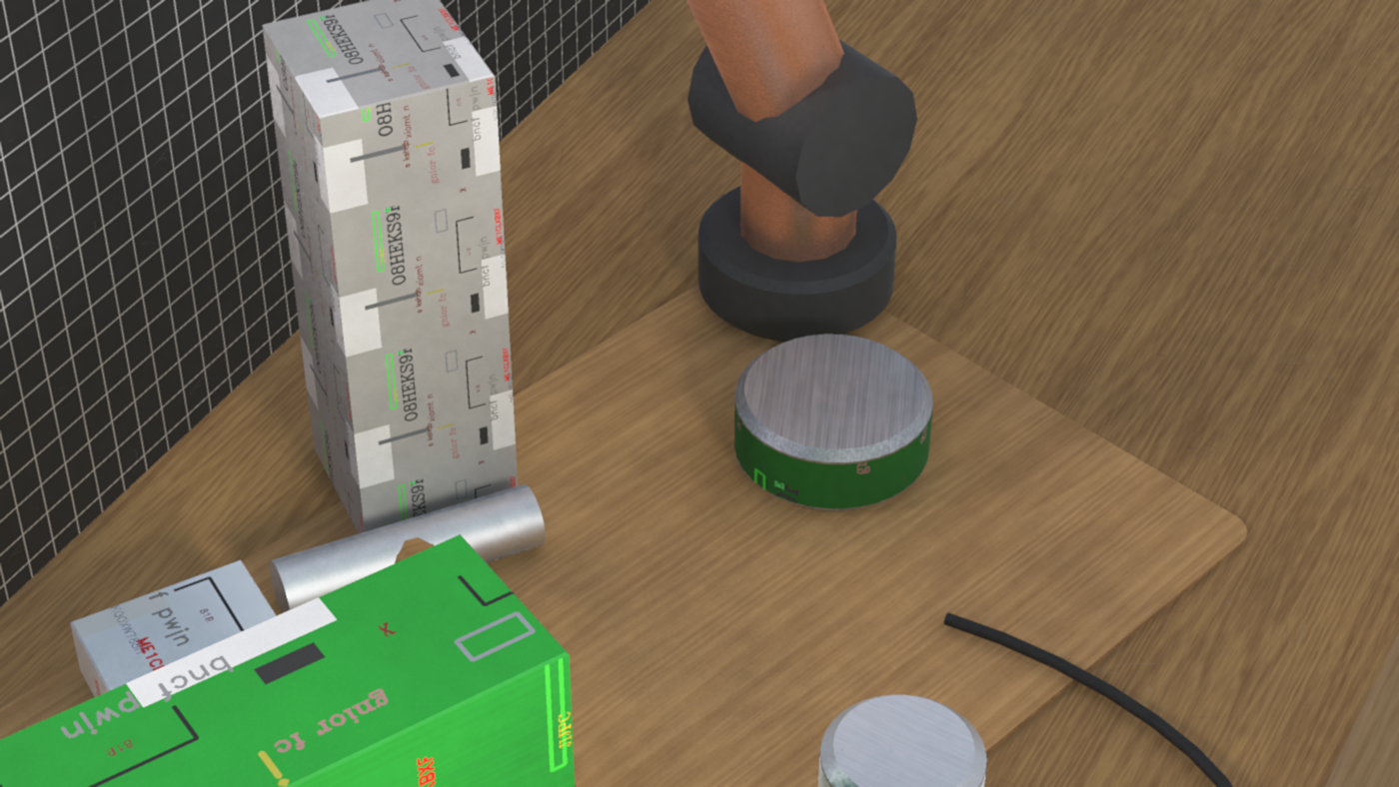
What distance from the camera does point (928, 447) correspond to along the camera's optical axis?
1121mm

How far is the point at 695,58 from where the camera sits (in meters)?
1.382

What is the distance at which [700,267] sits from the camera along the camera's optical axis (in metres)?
1.205

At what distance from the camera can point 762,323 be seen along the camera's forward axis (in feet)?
3.887

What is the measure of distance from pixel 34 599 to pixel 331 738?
40.5 cm

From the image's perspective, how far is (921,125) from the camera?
133.4 centimetres

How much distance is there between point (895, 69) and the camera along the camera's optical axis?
137.4cm

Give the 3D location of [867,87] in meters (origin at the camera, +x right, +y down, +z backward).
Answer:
(0.073, -0.132, -1.122)

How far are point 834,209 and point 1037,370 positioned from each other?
0.399ft

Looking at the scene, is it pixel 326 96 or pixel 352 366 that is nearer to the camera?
pixel 326 96

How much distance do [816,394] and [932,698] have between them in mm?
154

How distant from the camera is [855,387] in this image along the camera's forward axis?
3.655 feet

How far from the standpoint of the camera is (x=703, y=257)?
1.195 meters

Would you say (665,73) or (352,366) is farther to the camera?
(665,73)

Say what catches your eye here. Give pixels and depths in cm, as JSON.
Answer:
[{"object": "can", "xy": [832, 422], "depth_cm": 109.6}]

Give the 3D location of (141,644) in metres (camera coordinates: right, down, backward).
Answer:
(-0.216, 0.097, -1.003)

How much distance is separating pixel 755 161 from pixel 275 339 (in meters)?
0.590
